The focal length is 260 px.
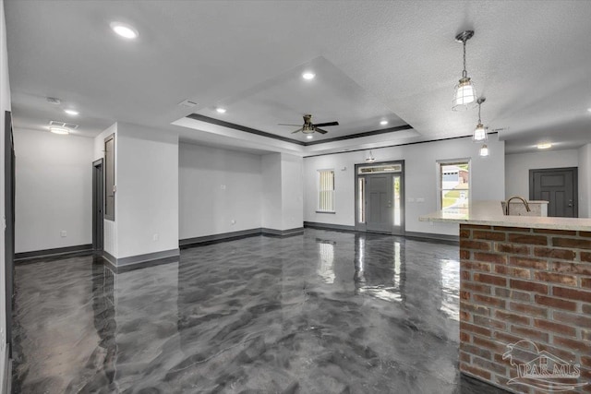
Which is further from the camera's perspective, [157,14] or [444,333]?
[444,333]

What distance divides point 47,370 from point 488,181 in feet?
26.6

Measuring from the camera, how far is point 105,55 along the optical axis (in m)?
2.57

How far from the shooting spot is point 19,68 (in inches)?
110

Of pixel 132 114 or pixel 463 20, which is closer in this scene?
pixel 463 20

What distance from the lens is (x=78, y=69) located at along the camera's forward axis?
2842mm

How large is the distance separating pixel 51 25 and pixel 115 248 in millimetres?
3718

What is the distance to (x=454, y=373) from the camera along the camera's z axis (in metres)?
1.93

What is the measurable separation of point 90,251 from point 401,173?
8.17 metres

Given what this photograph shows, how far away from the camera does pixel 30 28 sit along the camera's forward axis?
7.02ft

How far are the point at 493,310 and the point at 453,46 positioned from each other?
228 cm

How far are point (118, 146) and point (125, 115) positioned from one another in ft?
2.12

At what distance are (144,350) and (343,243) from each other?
5253 millimetres

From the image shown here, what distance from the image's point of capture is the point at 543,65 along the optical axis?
2.84 meters

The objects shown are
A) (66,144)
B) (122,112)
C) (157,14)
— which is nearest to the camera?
(157,14)

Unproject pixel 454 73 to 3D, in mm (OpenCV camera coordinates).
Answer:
(1818, -1412, 3012)

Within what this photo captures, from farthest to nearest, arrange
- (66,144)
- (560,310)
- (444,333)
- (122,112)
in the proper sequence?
(66,144) → (122,112) → (444,333) → (560,310)

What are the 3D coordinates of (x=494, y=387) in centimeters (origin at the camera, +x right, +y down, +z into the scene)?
(135, 129, 179)

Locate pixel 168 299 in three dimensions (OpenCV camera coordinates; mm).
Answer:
(-1602, 1294, 3330)

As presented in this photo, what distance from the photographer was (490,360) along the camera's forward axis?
1.82 metres

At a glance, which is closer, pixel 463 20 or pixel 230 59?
pixel 463 20

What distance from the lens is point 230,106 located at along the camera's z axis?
4.99 m

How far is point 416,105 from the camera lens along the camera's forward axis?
4.11 meters
